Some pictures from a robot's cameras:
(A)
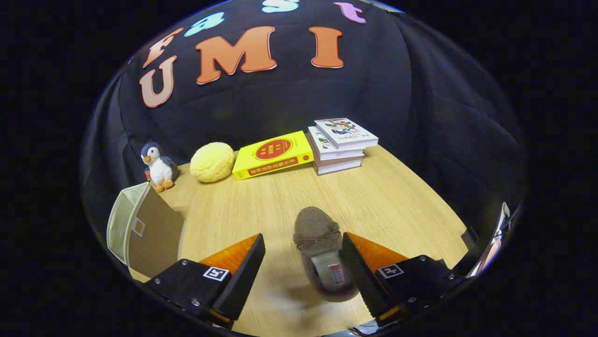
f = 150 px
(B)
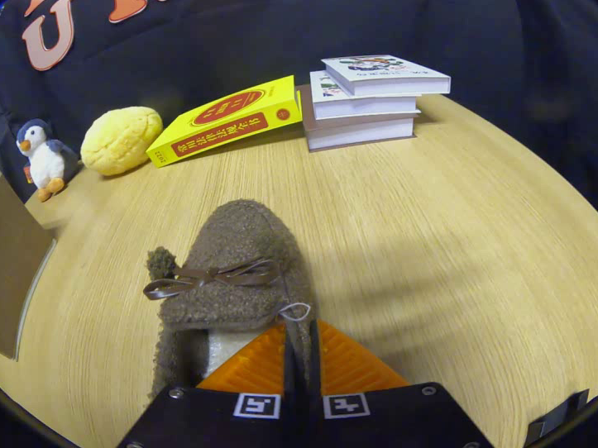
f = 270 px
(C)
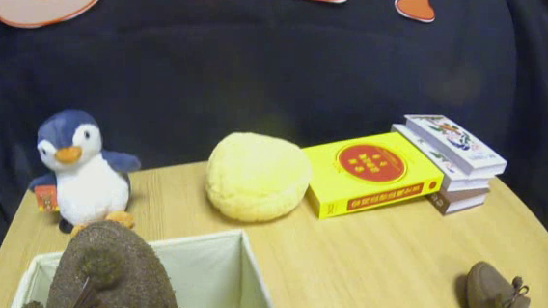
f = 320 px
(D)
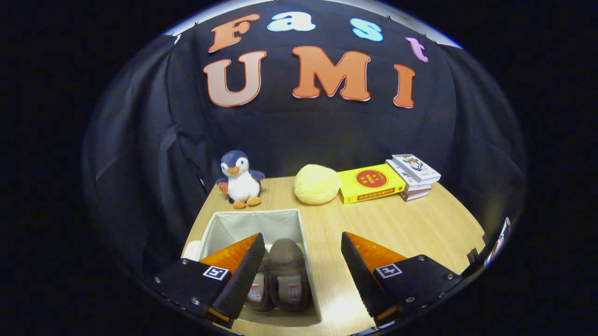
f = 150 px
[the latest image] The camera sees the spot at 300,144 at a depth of 0.735 m.
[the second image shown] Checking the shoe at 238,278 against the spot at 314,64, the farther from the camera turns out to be the spot at 314,64.
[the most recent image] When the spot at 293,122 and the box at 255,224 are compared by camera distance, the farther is the spot at 293,122.
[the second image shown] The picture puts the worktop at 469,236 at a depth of 0.204 m.
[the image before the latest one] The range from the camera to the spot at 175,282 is 0.258 m.
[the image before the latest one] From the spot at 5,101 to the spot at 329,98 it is 0.787 m.
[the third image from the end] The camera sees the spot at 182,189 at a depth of 0.357 m.
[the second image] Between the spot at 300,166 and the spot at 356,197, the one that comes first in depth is the spot at 356,197.
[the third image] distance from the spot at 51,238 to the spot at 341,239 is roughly 0.486 m
